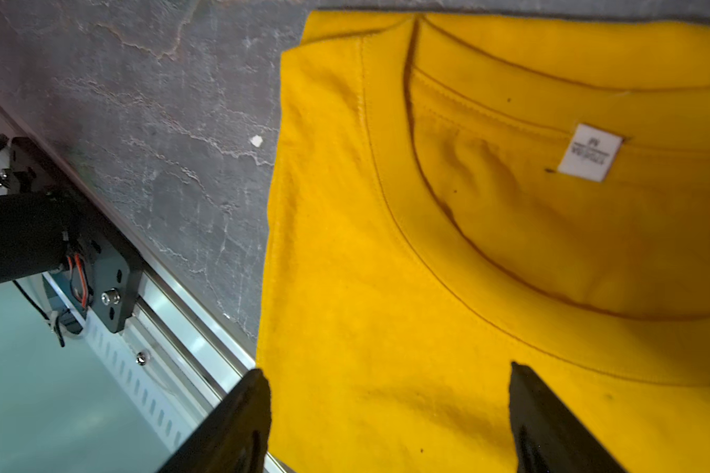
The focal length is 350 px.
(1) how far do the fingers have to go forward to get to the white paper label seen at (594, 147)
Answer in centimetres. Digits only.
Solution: 5.2
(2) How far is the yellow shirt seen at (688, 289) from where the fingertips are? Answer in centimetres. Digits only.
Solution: 10.1
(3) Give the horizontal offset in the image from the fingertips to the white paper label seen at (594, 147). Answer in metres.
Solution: right 0.071
